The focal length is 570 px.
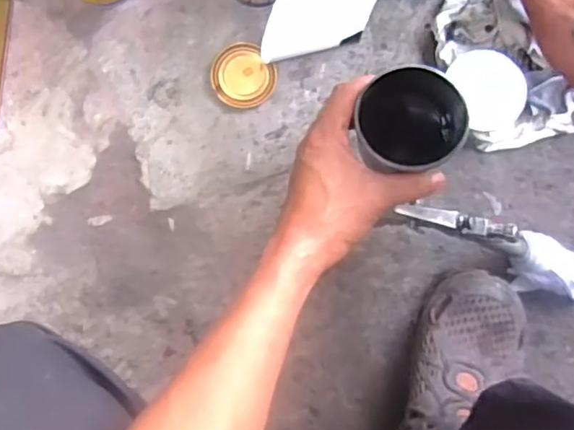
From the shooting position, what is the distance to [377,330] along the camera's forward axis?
0.62 meters

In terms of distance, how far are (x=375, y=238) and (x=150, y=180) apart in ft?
0.77

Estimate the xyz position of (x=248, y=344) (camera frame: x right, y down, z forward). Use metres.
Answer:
(-0.026, 0.078, 0.370)

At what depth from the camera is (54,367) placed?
350mm

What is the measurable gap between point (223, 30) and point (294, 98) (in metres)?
0.10

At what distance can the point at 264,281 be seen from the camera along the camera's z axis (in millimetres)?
392

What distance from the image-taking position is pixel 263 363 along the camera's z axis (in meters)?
0.37

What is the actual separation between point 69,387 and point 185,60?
0.34 meters

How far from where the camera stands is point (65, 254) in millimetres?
566

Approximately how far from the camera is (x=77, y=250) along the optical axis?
569 millimetres

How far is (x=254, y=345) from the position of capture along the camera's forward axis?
37.2cm

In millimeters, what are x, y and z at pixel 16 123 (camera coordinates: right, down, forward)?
(-277, -93, 546)

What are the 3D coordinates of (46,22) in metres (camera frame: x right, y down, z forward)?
(-0.250, -0.199, 0.544)

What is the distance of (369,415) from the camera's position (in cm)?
62.6

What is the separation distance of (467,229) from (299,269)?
17.1 cm

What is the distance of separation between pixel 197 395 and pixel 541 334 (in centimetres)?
43.0

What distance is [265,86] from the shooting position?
22.17 inches

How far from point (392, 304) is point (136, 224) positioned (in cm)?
27.3
